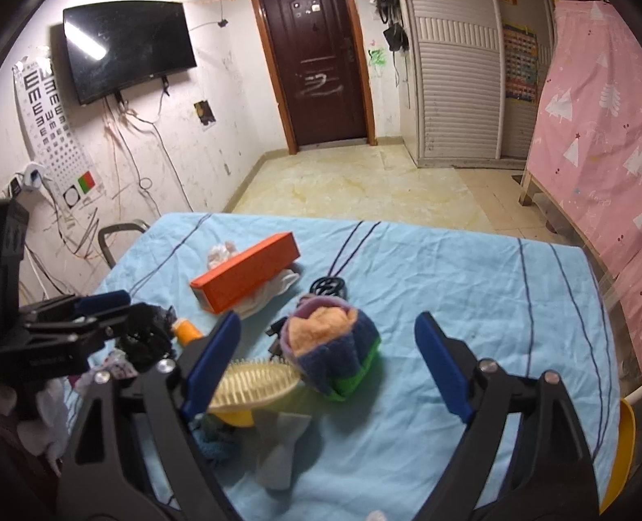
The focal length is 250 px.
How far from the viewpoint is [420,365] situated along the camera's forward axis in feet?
0.457

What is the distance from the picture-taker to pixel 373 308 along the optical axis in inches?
6.96

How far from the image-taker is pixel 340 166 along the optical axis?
2.061 meters

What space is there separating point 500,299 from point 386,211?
141.9 centimetres

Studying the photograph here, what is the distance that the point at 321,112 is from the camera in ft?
7.199

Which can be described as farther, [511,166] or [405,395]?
[511,166]

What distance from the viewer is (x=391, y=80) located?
1.810 metres

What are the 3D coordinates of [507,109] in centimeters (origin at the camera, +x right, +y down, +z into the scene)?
(150.8, -121.4, 132.2)

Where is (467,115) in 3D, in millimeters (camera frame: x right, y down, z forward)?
(1115, -1100, 1440)

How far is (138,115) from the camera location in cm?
85.0

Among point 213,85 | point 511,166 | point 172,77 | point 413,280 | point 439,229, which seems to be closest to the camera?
point 413,280

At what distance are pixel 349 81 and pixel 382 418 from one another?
2579mm

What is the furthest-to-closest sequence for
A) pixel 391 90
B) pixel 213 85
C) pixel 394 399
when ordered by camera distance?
1. pixel 391 90
2. pixel 213 85
3. pixel 394 399

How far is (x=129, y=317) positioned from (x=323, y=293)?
0.143 m

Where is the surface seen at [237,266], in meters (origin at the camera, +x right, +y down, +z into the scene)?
(-0.059, 0.005, 0.172)

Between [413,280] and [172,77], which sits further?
[172,77]

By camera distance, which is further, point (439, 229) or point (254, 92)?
point (254, 92)

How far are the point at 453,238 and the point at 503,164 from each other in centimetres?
221.6

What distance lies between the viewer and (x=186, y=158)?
4.286 ft

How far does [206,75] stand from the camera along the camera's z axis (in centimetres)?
135.9

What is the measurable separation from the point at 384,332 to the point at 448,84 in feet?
6.368

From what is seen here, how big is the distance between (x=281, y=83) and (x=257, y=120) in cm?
46.5

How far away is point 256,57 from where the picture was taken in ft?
5.690
